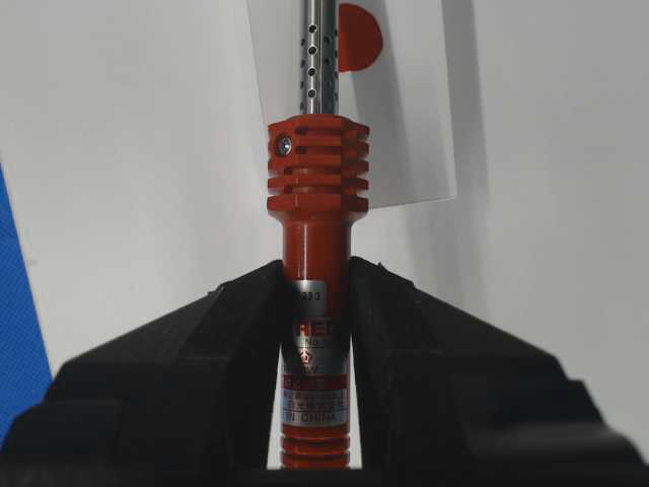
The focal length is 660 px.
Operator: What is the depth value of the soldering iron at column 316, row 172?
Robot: 15.0cm
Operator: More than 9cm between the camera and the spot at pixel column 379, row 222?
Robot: yes
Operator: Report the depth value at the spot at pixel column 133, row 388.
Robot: 7.9cm
